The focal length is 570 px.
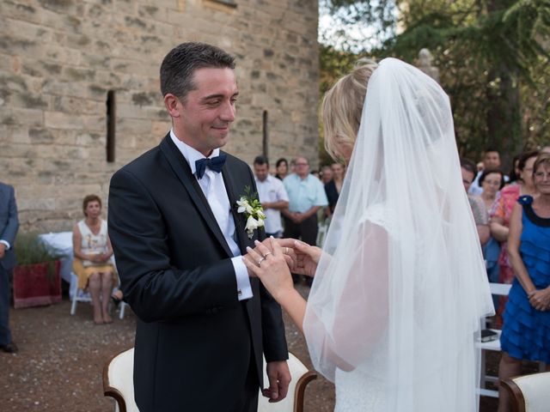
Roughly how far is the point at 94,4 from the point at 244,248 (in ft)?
25.9

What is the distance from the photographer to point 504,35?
11.2 m

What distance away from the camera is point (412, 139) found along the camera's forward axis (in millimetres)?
1915

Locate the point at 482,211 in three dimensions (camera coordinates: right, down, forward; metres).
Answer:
(2.00, 0.05, 5.50)

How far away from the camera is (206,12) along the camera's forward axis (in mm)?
10805

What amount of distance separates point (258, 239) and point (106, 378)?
998mm

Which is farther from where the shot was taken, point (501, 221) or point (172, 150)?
point (501, 221)

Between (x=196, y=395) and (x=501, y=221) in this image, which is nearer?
(x=196, y=395)

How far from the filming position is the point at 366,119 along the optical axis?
6.18 ft

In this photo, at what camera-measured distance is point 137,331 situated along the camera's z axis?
2.32m

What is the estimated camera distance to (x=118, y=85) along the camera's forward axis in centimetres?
938

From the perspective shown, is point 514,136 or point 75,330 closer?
point 75,330

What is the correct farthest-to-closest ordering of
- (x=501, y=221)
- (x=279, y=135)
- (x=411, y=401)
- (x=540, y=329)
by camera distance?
1. (x=279, y=135)
2. (x=501, y=221)
3. (x=540, y=329)
4. (x=411, y=401)

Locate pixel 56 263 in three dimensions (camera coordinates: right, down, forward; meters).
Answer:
(-3.02, 0.79, 7.88)

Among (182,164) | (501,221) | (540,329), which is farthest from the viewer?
(501,221)

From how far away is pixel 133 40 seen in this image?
31.2ft

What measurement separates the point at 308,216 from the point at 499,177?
3.61 meters

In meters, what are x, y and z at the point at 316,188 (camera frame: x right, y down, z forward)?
(0.71, -0.30, 9.73)

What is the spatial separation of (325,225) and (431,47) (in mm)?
4719

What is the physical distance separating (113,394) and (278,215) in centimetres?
687

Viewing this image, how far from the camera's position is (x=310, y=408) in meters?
4.60

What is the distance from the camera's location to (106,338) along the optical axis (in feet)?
21.1

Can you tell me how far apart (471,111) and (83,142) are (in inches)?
419
